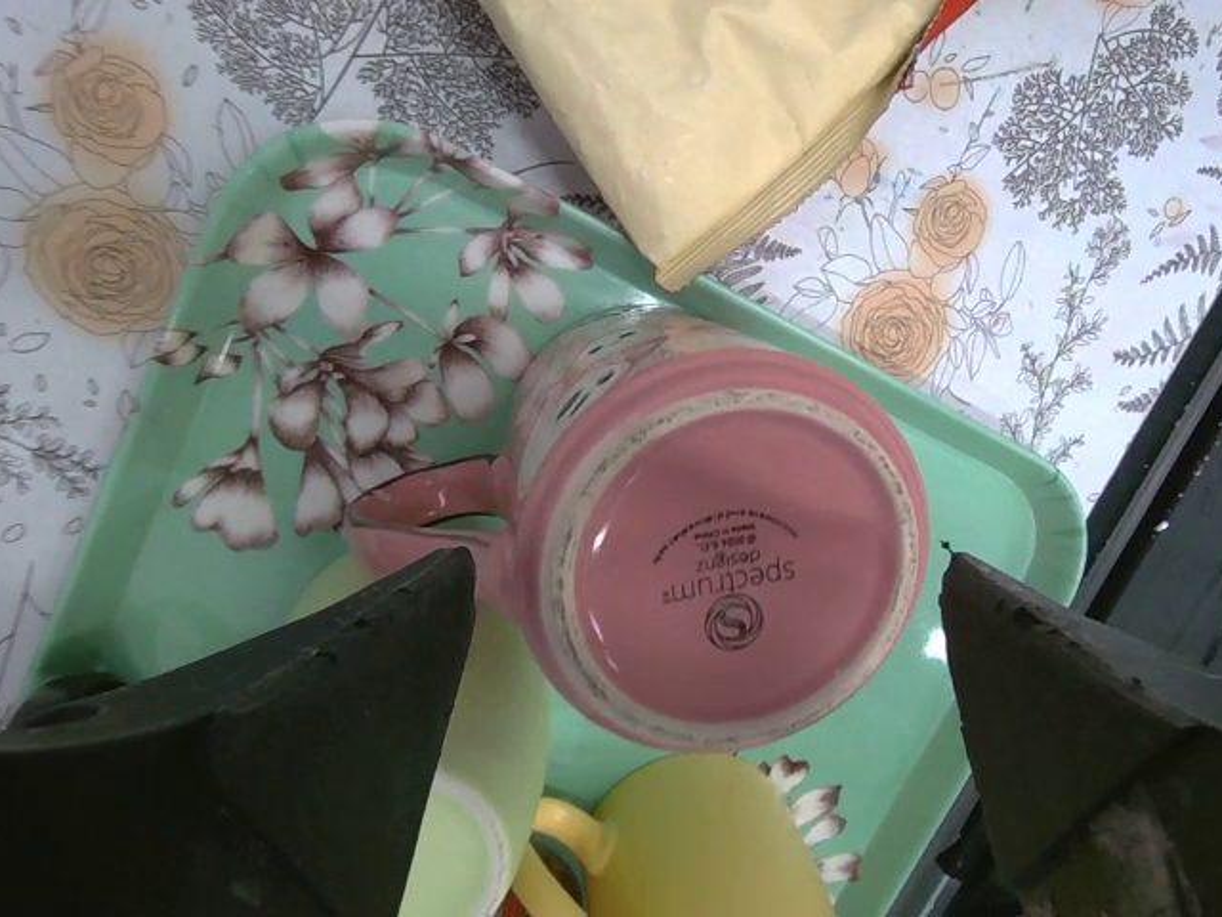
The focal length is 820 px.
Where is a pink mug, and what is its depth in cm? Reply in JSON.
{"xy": [732, 554], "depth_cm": 15.9}
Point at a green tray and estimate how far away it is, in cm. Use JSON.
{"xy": [999, 507], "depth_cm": 30.9}
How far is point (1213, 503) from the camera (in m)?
0.337
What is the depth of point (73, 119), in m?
0.213
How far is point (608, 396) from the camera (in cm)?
15.4
